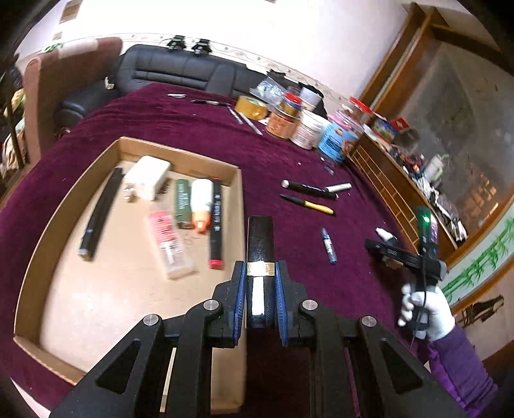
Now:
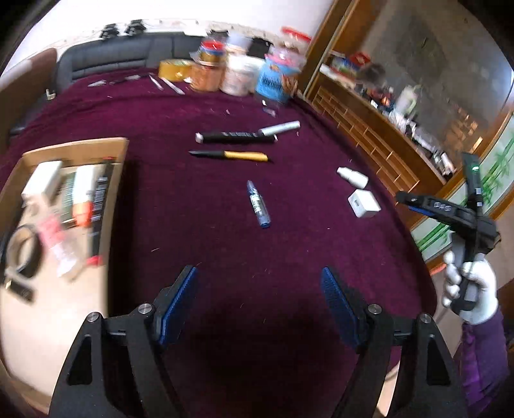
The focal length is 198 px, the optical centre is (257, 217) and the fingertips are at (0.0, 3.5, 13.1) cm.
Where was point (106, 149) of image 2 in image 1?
[219, 171]
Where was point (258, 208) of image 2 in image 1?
[330, 249]
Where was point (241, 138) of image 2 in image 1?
[314, 192]
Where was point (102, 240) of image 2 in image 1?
[226, 249]
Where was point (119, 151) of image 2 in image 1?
[233, 177]
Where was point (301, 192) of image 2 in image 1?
[353, 242]
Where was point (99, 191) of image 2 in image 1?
[217, 206]
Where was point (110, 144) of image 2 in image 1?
[224, 168]
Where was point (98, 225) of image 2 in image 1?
[216, 235]
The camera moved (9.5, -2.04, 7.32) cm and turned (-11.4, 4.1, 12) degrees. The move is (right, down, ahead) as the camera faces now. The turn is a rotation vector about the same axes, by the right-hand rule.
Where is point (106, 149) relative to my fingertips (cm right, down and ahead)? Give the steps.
Match in image 1: (219, 171)
Lens distortion: too large to triangulate
Estimated depth ~ 18.9 cm
Right of the camera ~ -19.5 cm
Down from the camera ~ -8.7 cm
Offset = (right, down, depth) - fingertips = (-19.5, -8.7, 18.9) - (0.0, 3.5, 13.1) = (-19.5, -12.2, 5.8) cm
If I closed now, would that point be between the fingertips? no
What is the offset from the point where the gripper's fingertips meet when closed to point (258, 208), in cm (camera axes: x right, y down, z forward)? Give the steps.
Match in image 1: (330, 249)
Lens distortion: too large to triangulate
Estimated depth ~ 24.1 cm
Right of the camera = (x - centre x) * depth / focal length = (258 - 257) * 24.1 / 198 = 0.1 cm
Down from the camera = (y - centre y) * depth / focal length = (208 - 217) * 24.1 / 198 = -1.1 cm
Offset = (right, down, depth) - fingertips = (0.1, -1.1, 24.1) - (0.0, 3.5, 13.1) = (0.1, -4.6, 11.0) cm
If I closed now, would that point be between the fingertips? no
